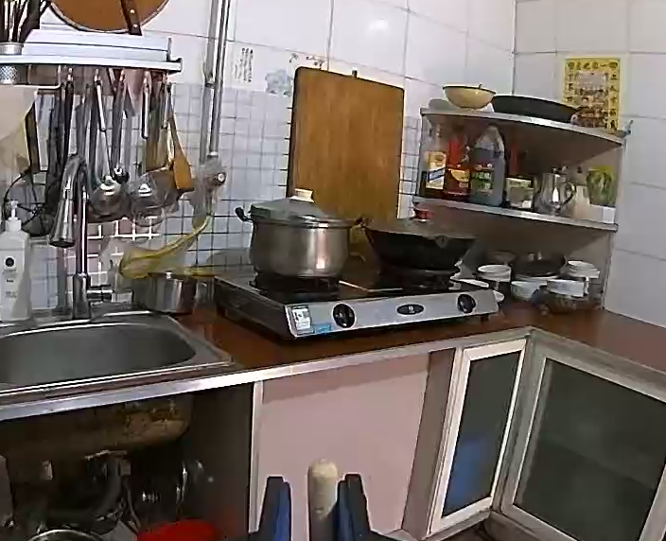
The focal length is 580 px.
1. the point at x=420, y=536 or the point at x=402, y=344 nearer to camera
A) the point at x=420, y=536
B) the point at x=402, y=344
B
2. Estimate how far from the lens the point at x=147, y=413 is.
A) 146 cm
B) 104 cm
B
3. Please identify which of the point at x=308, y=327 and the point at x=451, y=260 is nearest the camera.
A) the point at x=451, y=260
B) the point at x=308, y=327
B
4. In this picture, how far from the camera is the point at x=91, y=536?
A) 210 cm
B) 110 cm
B
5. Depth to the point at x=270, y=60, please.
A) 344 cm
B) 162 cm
B
